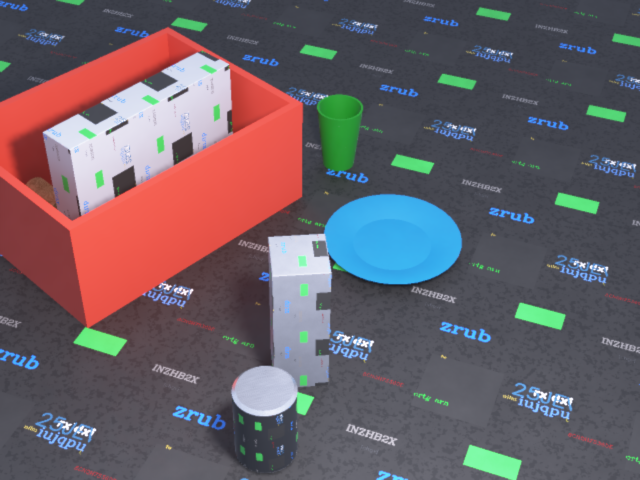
| range to the box at (300, 307) | 4 feet |
| point (96, 255) to the box at (300, 307) straight line | 1 foot |
| more remote of the can at (265, 418) and the plate at (392, 239) | the plate |
| range the can at (265, 418) to the cup at (339, 130) | 2 feet |
| the cup at (339, 130) depth value | 5 feet |
| point (228, 42)/point (550, 366) closer to camera | point (550, 366) |
| point (8, 82) depth from viewpoint | 6 feet |
